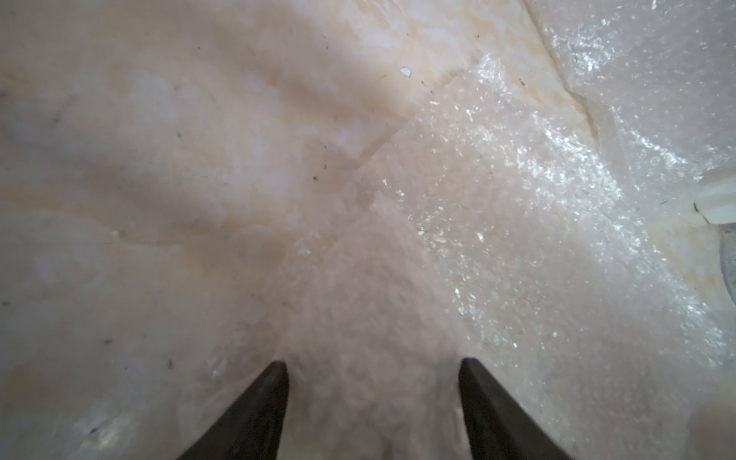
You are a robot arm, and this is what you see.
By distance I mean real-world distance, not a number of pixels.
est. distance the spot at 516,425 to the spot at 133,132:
15.1 cm
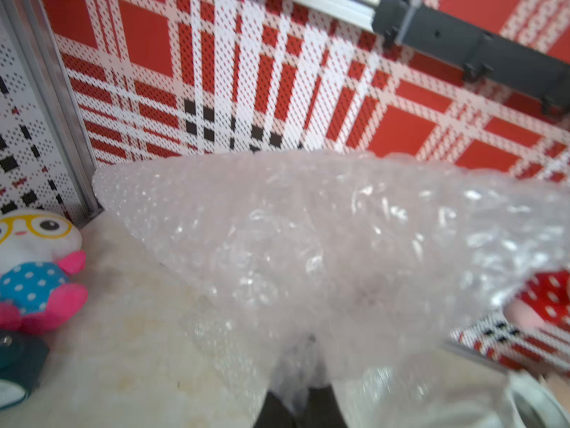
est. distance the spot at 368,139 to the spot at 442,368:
45.9 cm
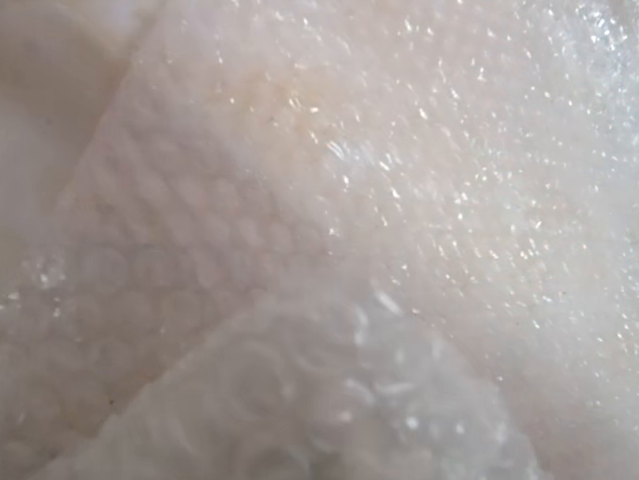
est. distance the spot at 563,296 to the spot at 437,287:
8.6 cm
